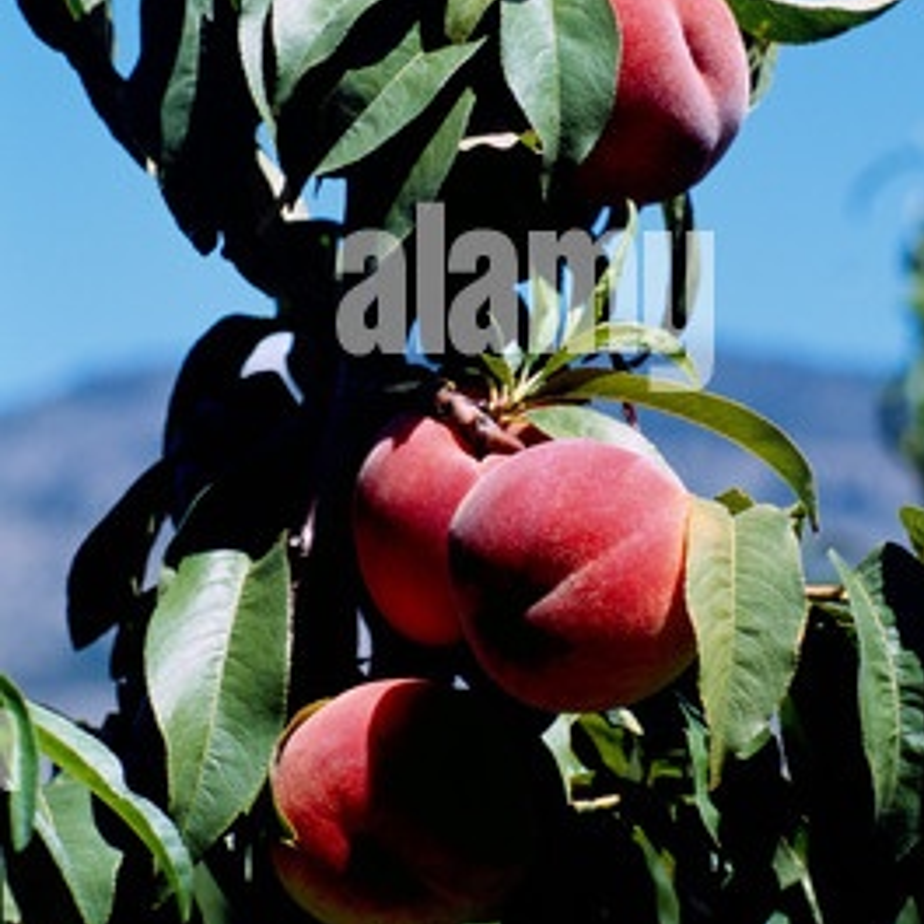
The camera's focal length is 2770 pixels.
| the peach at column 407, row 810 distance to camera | 693 mm |
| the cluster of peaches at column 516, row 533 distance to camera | 670 mm |
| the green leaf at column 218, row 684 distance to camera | 680 mm |
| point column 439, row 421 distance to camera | 721 mm |
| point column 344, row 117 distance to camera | 680 mm |
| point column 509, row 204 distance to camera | 745 mm |
